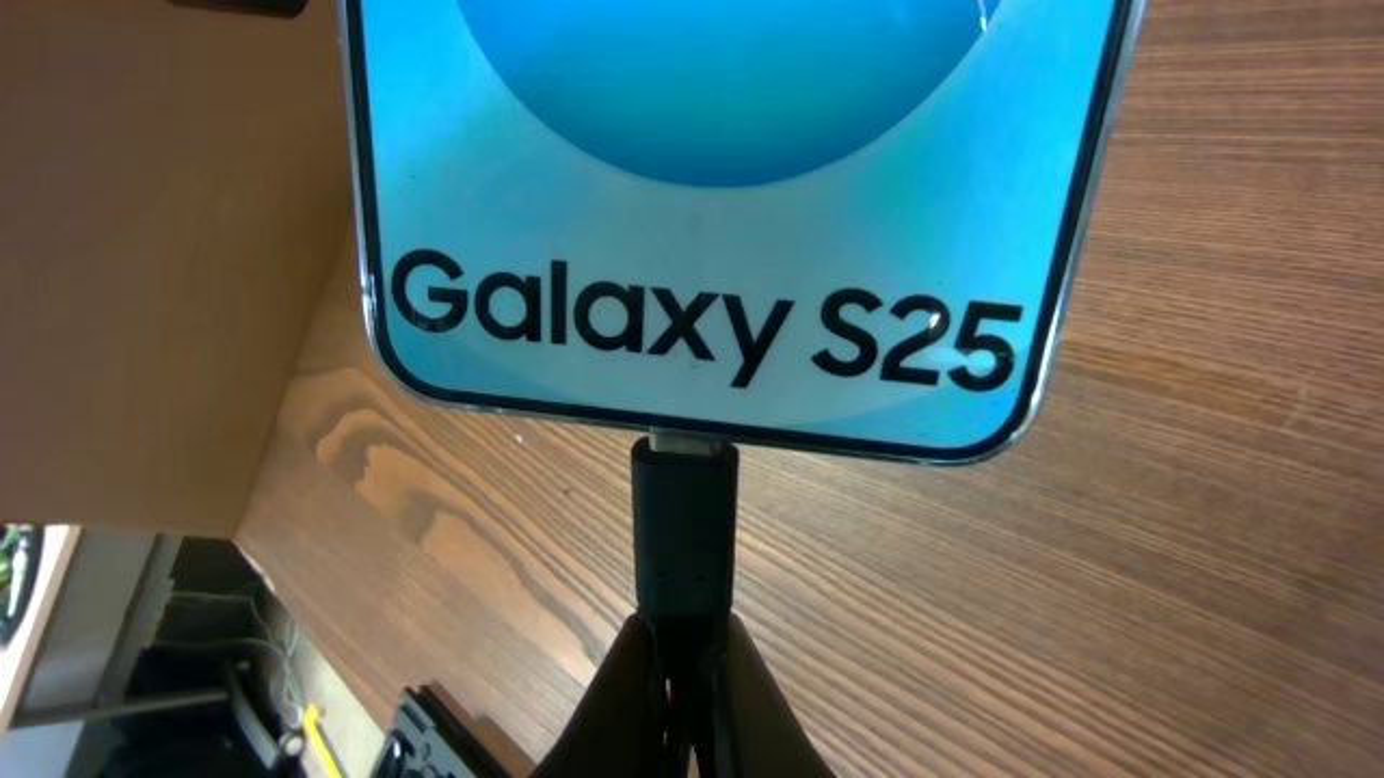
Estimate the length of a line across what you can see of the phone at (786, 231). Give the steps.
Real span ≈ 7.0 cm
Edge pixels: (360, 231), (1082, 231)
Span in pixels = 1082 - 360 = 722 px
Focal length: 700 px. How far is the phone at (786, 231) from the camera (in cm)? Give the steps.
Depth = focal length × real span / span in pixels = 700 × 7.0 / 722 = 6.8 cm
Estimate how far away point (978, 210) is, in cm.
6.3
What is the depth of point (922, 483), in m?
0.342
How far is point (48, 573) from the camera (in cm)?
180.0
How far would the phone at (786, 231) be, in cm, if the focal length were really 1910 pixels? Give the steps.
Depth = focal length × real span / span in pixels = 1910 × 7.0 / 722 = 18.5 cm
